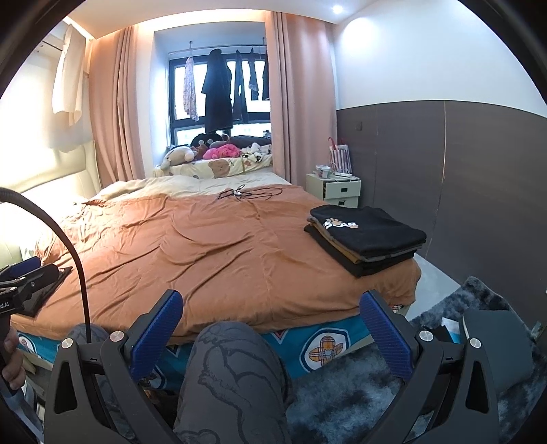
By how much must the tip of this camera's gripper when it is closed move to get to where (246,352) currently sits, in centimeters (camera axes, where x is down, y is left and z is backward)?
(12.5, 3.5, -12.5)

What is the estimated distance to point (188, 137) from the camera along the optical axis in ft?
6.87

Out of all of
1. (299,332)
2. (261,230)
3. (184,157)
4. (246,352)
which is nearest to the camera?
(246,352)

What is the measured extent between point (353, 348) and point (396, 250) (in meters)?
0.31

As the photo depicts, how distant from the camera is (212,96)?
1.74 meters

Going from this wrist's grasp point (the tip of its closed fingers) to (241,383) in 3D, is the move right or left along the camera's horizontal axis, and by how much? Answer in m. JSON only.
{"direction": "left", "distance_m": 0.037}

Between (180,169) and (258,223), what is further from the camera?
(180,169)

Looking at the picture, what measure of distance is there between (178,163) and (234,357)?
5.847 feet

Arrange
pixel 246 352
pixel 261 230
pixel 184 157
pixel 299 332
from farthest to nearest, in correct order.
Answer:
pixel 184 157
pixel 261 230
pixel 299 332
pixel 246 352

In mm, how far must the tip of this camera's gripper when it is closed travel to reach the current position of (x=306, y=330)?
389

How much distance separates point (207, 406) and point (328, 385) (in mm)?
526

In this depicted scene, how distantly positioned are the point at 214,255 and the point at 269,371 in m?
0.39

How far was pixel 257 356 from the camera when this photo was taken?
25.7 centimetres

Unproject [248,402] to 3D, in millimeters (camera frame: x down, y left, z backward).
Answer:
(200, 27, -192)

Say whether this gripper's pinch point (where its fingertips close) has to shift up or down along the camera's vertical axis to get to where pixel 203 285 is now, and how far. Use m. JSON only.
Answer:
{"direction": "down", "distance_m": 0.090}

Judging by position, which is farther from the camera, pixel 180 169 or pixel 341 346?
pixel 180 169

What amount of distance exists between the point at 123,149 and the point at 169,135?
67.8cm

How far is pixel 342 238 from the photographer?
526 mm

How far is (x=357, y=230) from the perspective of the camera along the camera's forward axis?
1.844ft

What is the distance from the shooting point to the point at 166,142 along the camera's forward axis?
189.2 centimetres

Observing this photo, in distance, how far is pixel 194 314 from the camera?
39.9 cm

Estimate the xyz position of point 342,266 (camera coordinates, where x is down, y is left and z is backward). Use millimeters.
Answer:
(91, -177, -526)

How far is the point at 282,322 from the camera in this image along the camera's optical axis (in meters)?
0.44

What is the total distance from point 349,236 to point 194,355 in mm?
439

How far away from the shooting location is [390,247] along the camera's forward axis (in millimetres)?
480

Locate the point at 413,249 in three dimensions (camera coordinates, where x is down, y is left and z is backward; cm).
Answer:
(5.4, -39.2, -51.3)
